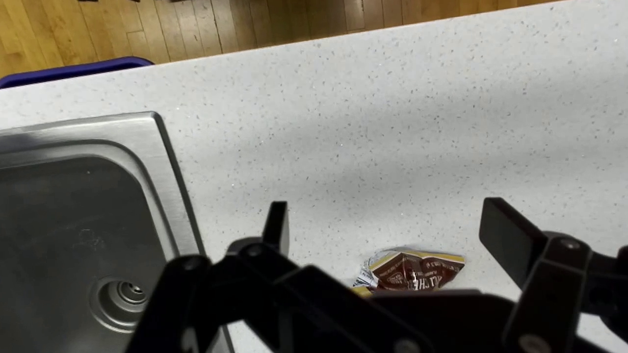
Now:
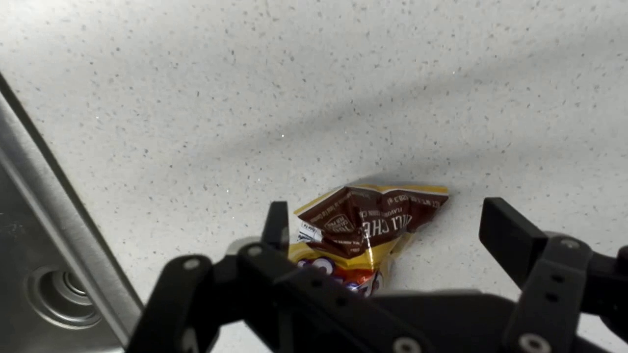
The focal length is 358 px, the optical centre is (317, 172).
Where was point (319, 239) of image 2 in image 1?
[375, 285]
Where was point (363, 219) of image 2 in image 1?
[414, 278]
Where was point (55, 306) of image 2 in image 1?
[108, 312]
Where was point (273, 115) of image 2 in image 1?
[354, 198]
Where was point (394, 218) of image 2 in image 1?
[432, 278]
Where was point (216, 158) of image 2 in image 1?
[309, 220]
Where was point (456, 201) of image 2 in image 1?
[468, 267]
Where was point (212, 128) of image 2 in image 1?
[311, 200]
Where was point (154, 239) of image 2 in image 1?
hidden
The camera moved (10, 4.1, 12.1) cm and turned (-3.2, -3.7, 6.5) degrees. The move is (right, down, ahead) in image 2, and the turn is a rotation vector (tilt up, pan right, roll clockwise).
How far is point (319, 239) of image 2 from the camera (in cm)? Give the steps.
In image 1: (375, 285)
Lens distortion: small
With the camera's turn undone = (375, 285) rotated by (3.2, 3.7, -6.5) degrees = (409, 256)
Disparity in x = 409 − 319 = 90 px
Pixels from centre = 409 − 317 = 92 px
Depth = (focal length × move right − pixels from centre × move ahead) ÷ disparity = (358 × 10 − 92 × 12.1) ÷ 90 = (3580 − 1113.2) ÷ 90 = 2466.8 ÷ 90 = 27.4 cm
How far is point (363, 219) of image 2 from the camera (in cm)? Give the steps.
In image 1: (414, 278)
Lens distortion: small
With the camera's turn undone = (414, 278) rotated by (3.2, 3.7, -6.5) degrees = (448, 246)
Disparity in x = 448 − 363 = 85 px
Pixels from centre = 448 − 317 = 131 px
Depth = (focal length × move right − pixels from centre × move ahead) ÷ disparity = (358 × 10 − 131 × 12.1) ÷ 85 = (3580 − 1585.1) ÷ 85 = 1994.9 ÷ 85 = 23.5 cm
